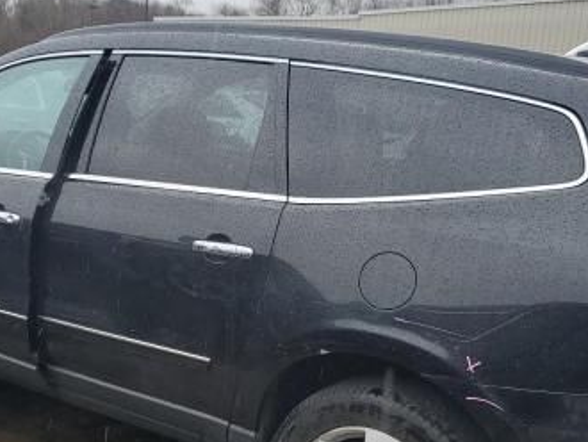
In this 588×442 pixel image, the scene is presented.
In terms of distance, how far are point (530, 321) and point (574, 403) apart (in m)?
0.23

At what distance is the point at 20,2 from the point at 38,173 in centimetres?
5871

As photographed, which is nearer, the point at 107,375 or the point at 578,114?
the point at 578,114

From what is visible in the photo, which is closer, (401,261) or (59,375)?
(401,261)

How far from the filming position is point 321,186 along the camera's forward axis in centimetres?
273

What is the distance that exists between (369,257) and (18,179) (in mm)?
1637

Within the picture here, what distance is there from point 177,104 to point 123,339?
0.84m

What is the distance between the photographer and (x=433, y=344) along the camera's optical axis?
2.39 m

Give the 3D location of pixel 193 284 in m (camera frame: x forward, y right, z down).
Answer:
(2.89, -0.33, 0.21)

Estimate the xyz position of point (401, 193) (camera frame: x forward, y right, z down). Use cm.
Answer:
(258, 31, -8)

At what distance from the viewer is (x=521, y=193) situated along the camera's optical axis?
7.91ft

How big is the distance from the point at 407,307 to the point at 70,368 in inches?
58.9

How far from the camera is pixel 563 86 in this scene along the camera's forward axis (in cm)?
248

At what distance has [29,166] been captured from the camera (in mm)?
3517

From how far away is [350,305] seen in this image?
2535 mm

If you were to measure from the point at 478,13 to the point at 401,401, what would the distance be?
2970cm

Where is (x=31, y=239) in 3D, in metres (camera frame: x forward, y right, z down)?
(3.36, -0.99, 0.07)

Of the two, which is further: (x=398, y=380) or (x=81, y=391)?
(x=81, y=391)

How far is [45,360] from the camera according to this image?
11.3ft

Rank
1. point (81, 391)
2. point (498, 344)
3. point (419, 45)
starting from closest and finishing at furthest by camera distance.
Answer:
point (498, 344) < point (419, 45) < point (81, 391)

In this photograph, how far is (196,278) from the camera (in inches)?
113

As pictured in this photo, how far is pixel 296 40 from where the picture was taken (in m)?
2.97

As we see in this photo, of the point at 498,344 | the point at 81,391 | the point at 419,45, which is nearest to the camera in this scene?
the point at 498,344
